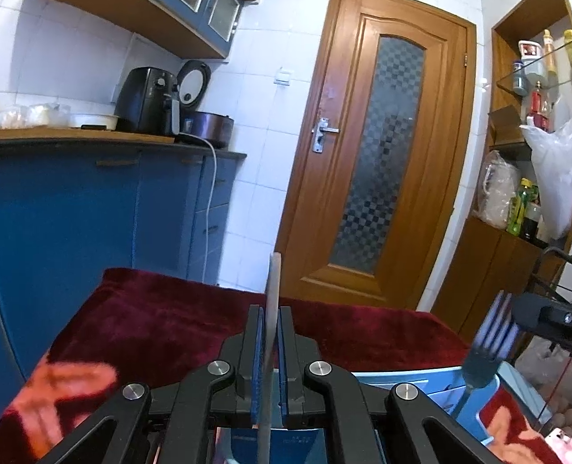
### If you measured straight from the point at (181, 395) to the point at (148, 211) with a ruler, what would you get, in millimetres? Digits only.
818

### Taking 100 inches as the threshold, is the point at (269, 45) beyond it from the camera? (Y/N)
N

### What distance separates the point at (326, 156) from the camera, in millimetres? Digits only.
1317

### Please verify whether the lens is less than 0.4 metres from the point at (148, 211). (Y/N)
N

